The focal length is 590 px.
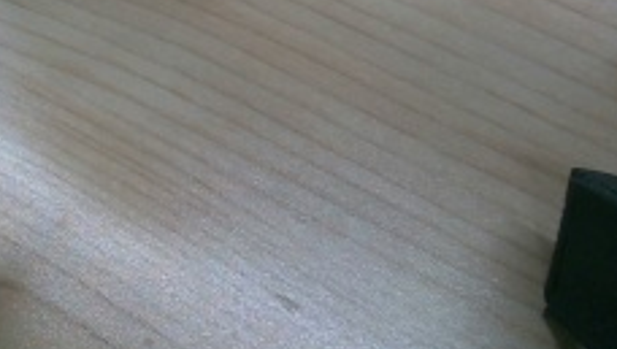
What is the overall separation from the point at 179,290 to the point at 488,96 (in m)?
0.070

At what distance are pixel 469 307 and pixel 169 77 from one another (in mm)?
68

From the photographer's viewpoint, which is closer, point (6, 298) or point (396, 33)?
point (6, 298)

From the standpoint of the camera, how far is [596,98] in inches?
4.90

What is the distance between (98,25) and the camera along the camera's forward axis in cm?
11.6

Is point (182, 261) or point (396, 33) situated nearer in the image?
point (182, 261)

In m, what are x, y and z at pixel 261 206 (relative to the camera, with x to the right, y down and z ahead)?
(-0.009, 0.006, 0.106)

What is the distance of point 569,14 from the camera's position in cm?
13.3

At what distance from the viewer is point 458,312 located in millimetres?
103

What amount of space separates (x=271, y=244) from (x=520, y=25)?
0.235 feet

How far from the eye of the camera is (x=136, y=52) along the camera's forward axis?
0.377 ft

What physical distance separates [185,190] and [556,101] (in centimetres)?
7.4

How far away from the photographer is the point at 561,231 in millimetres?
89

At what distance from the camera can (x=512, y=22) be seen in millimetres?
130

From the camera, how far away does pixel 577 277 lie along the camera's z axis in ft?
0.286

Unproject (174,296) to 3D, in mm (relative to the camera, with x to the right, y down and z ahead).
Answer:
(-23, 20, 97)

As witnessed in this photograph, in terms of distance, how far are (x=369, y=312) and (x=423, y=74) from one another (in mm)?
49

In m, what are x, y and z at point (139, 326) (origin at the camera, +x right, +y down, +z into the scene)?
(-0.028, 0.025, 0.094)

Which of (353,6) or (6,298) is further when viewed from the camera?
(353,6)

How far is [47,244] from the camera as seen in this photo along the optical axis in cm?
9.7

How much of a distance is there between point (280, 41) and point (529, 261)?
0.061m
